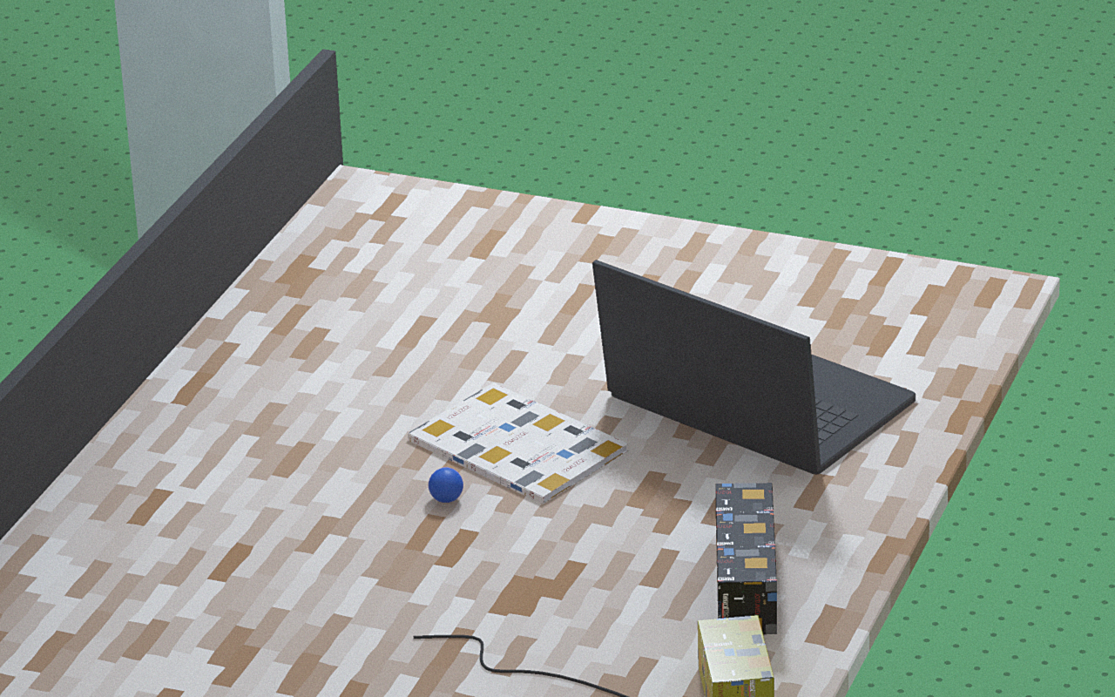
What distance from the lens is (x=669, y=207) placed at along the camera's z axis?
22.325 ft

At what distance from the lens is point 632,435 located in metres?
4.702

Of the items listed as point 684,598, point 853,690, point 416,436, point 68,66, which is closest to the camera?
point 684,598

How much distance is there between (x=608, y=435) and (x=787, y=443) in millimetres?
229

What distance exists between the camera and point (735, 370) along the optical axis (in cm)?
459.8

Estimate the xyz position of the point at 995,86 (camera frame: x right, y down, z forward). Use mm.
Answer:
(830, -496, 7176)

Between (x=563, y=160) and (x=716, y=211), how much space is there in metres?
0.346

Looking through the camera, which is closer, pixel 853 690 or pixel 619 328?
pixel 619 328

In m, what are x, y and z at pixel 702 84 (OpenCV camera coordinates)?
(0.277, -0.503, 7.220)

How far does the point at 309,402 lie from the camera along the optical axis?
15.728 feet

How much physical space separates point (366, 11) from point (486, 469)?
9.990 feet

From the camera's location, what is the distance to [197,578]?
4.460 metres

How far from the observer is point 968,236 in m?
6.680

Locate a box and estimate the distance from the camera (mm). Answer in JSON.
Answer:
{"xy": [733, 658], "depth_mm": 4177}

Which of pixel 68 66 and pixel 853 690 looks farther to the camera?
pixel 68 66

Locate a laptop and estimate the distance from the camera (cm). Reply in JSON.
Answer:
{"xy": [734, 374], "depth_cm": 460.2}

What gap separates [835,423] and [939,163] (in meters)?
2.301

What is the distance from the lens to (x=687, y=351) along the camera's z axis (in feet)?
15.210

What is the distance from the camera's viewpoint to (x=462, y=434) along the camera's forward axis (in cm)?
469.6
